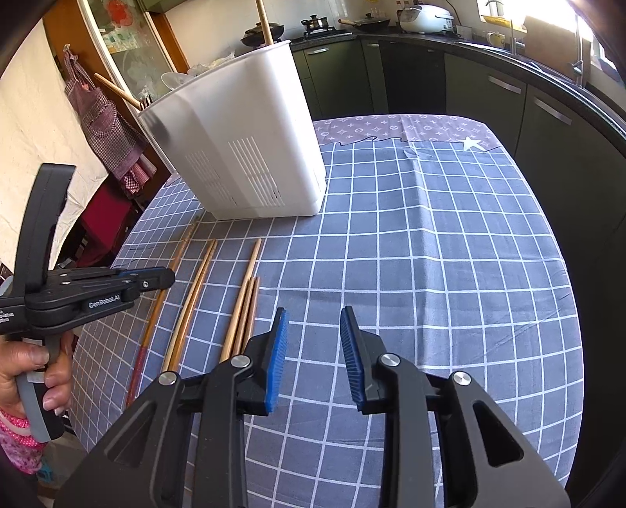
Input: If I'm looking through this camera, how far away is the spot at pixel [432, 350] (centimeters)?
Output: 13.4 cm
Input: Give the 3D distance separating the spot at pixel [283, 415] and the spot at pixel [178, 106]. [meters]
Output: 0.239 m
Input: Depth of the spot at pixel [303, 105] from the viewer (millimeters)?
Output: 165 mm
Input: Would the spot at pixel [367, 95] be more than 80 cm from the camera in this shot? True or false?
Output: true
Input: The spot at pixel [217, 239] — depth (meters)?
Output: 0.252 m
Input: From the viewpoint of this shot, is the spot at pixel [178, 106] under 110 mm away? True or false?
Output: false
